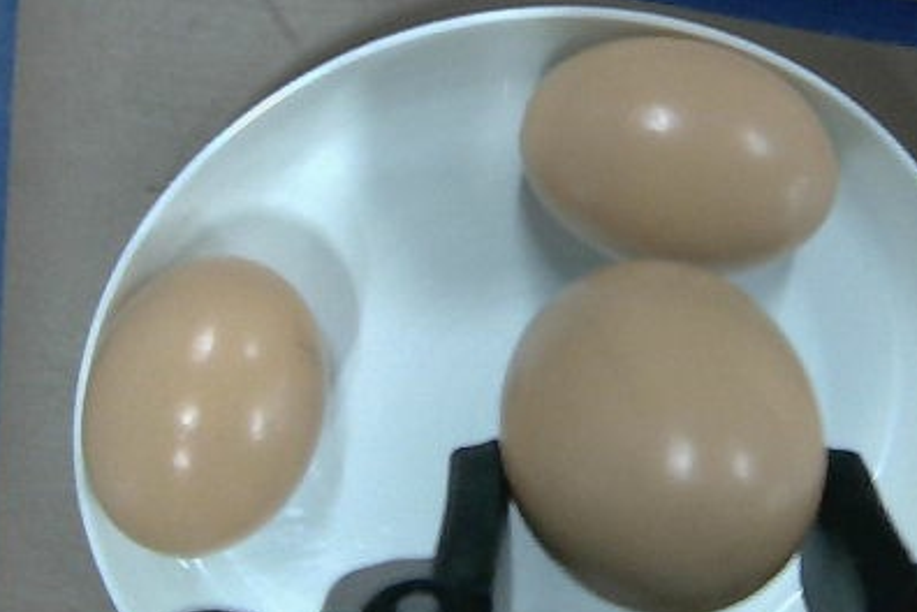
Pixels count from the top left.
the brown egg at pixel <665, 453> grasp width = 1.7 in
